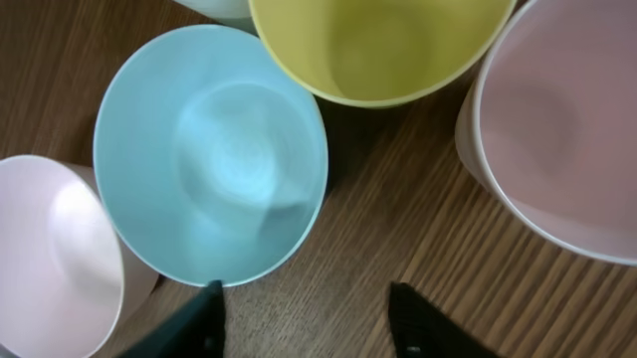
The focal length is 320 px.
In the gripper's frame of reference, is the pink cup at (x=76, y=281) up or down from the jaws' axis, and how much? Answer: The up/down offset of the pink cup at (x=76, y=281) from the tool axis, in the tool frame, is 9.2 cm down.
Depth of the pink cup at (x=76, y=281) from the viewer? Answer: The camera is 22.9 cm from the pink cup at (x=76, y=281).
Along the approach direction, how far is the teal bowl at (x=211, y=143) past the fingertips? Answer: Approx. 11.5 cm.
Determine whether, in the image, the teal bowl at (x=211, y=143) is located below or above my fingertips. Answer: The teal bowl at (x=211, y=143) appears above the fingertips in the image.
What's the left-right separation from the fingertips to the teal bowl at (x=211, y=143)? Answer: Estimate: 6.4 cm to the left.
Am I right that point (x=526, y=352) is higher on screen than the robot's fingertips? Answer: No.
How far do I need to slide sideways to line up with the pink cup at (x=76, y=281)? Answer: Approximately 17.2 cm to the left.
